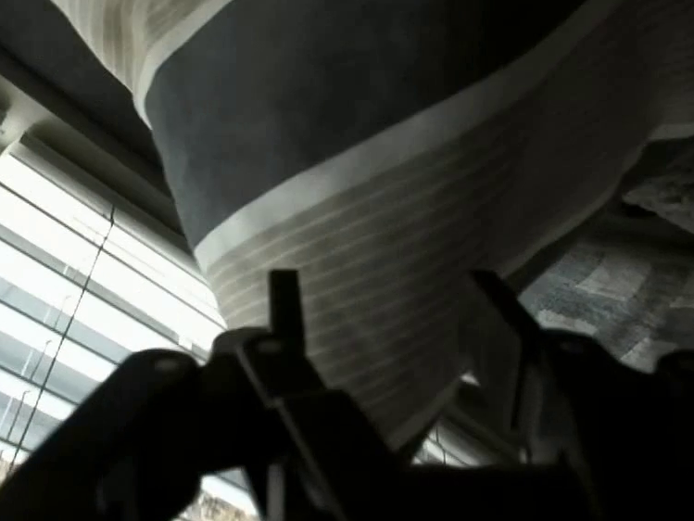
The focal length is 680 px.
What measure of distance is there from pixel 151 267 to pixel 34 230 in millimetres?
110

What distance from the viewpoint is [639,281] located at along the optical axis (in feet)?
1.851

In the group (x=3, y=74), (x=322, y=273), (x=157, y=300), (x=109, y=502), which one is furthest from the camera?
(x=157, y=300)

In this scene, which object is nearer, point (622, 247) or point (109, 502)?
point (109, 502)

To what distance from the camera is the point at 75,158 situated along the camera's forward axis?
568 mm

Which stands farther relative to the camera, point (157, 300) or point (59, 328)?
point (157, 300)

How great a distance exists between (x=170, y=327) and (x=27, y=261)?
0.460 feet

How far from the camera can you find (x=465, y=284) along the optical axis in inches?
6.87

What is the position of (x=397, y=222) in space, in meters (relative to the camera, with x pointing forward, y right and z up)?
(0.168, 0.012, 0.009)

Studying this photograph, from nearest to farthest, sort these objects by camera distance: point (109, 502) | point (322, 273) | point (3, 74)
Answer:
1. point (109, 502)
2. point (322, 273)
3. point (3, 74)

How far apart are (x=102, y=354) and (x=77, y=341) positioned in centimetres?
2.6

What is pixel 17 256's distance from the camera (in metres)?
0.510

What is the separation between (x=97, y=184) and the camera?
0.583m

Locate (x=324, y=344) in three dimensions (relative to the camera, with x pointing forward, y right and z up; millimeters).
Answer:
(172, -6, -21)

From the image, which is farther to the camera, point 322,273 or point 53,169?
point 53,169

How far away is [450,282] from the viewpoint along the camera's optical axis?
0.578 feet

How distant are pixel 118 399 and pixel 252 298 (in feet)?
0.249

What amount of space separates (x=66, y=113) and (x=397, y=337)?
460 millimetres

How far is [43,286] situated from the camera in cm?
52.0

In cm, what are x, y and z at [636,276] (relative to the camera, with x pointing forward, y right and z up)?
(56.0, 22.0, -1.2)

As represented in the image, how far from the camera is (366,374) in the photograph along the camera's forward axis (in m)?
0.174

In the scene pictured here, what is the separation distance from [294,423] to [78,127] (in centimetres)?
51.5

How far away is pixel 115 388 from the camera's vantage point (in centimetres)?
10.8
